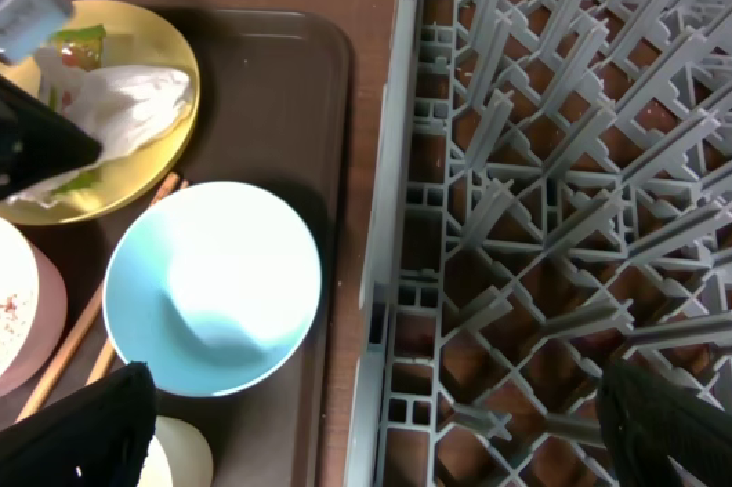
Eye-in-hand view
Compute the x-y correction (end-effector frame, no approach) needed to point the gripper at the yellow plate @ (145,43).
Adjust 168 mm left and 65 mm up.
Can you confirm the blue bowl @ (213,280) lies to the right of the end effector? Return a boolean.
false
The gripper tips — how far from the brown serving tray @ (271,53)?
Estimated at 320 mm.
Estimate how much forward motion is left before the fingertips draw even with the blue bowl @ (213,280).
176 mm in the pointing direction.
Robot, how far forward along the tool axis is the yellow plate @ (145,43) from your fingertips?
Roughly 290 mm ahead of the tips.
